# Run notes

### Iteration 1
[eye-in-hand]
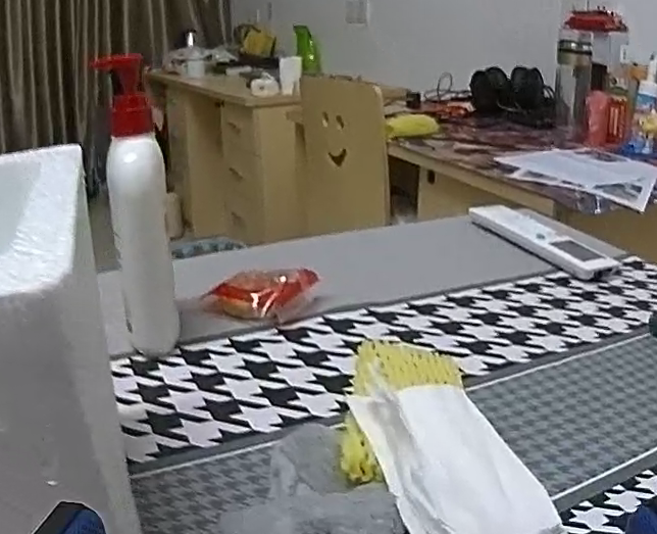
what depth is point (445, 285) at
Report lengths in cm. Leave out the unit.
52.7


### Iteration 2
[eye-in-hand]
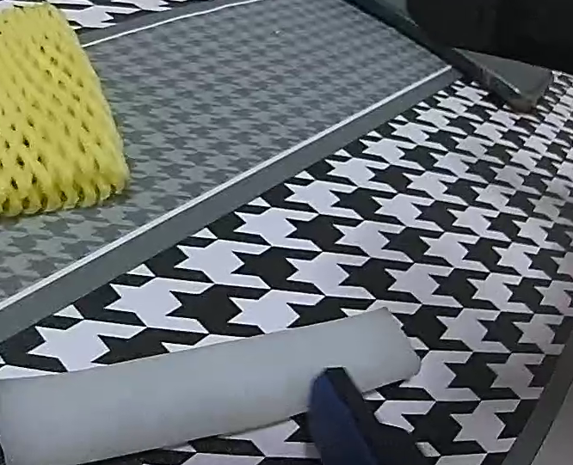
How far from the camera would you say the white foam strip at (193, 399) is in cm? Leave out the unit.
11.5

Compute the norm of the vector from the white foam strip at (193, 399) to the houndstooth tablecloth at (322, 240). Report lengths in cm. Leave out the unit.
6.8

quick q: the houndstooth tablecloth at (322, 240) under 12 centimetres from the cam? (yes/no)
no

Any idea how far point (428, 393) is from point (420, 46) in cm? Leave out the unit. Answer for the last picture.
21.4


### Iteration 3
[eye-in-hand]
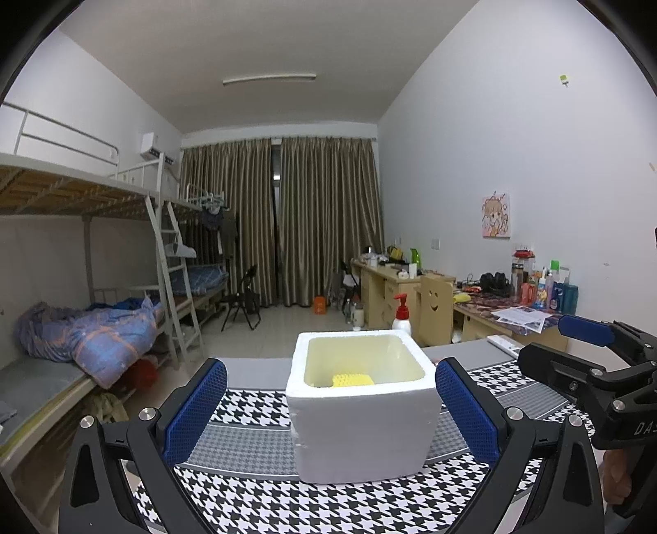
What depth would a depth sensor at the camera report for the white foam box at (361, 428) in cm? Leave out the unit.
24.0

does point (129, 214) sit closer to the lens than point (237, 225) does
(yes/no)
yes

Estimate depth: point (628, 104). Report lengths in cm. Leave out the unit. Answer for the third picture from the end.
117.5

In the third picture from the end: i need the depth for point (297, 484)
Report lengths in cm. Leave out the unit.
28.1


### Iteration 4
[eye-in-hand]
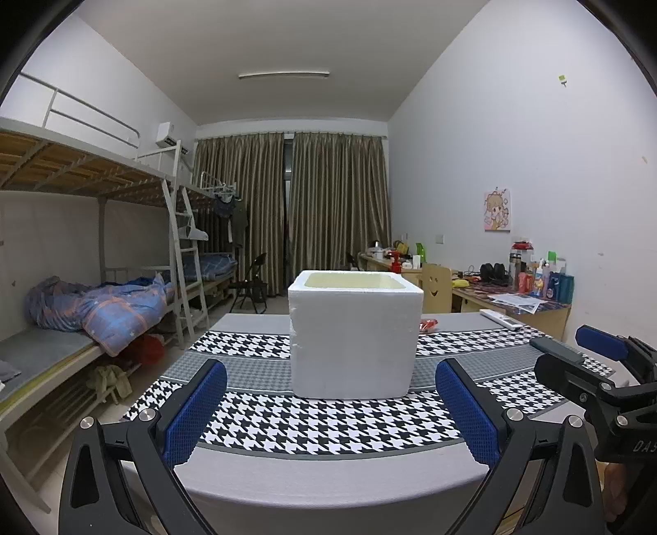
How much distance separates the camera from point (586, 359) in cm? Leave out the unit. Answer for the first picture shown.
40.7

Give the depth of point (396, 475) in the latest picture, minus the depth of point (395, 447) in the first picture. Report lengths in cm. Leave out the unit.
-8.3

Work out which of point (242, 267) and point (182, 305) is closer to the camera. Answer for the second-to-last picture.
point (182, 305)

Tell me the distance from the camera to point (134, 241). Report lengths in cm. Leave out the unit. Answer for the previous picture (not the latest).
240.7

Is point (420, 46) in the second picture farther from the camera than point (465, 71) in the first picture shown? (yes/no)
no

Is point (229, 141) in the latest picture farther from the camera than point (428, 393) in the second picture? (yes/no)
yes

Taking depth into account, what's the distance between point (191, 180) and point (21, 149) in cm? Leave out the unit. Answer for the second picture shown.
5.4

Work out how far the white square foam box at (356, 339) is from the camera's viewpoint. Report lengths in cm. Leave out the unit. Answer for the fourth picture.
31.7

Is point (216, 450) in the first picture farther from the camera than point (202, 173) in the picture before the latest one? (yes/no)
no

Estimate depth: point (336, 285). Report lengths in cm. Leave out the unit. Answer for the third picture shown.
363.5

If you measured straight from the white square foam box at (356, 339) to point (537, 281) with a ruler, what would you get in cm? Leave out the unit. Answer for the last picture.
132.5

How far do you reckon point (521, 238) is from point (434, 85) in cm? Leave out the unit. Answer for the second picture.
10.0

